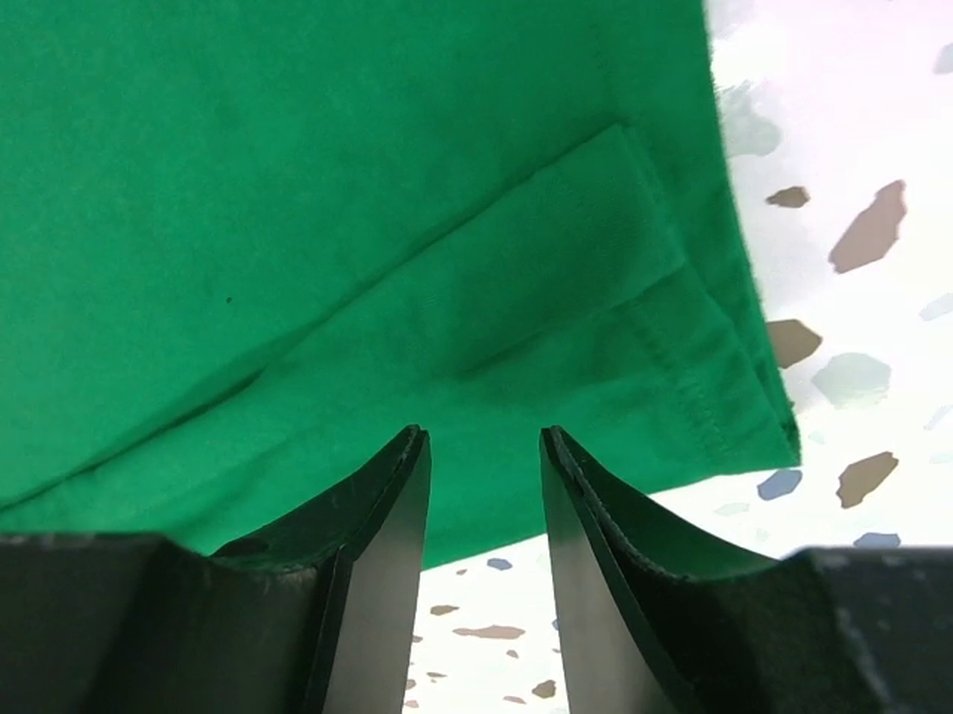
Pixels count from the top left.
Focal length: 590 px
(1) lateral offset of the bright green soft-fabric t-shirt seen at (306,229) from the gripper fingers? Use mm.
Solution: That's 42mm left.
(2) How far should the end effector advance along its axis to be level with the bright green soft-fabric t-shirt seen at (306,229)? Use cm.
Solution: That'd be 3.2cm.
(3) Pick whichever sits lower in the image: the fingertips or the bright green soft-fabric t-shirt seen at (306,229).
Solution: The fingertips are lower in the image.
